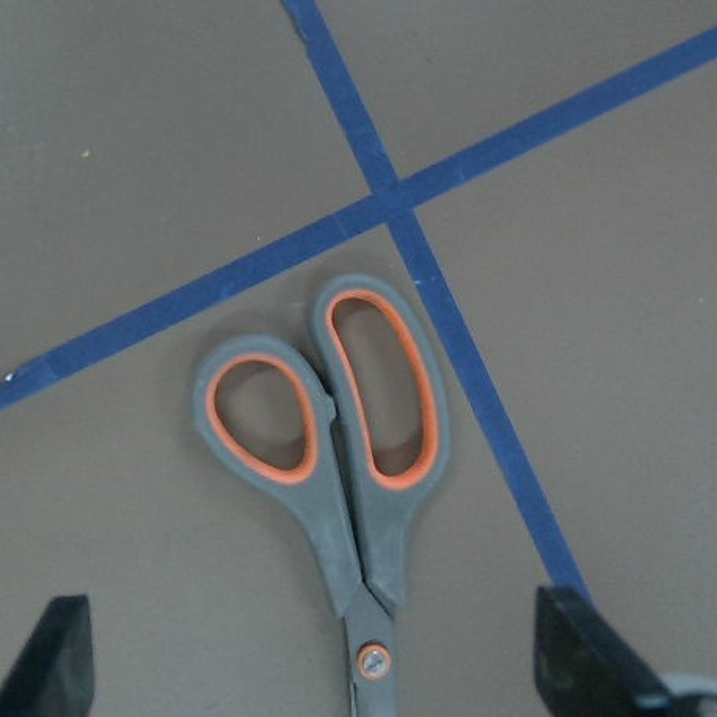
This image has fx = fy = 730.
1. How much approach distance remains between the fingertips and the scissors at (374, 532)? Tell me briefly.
It's 2.5 inches.
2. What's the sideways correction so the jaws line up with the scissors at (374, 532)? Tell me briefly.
About 1.0 inches to the right, I think.
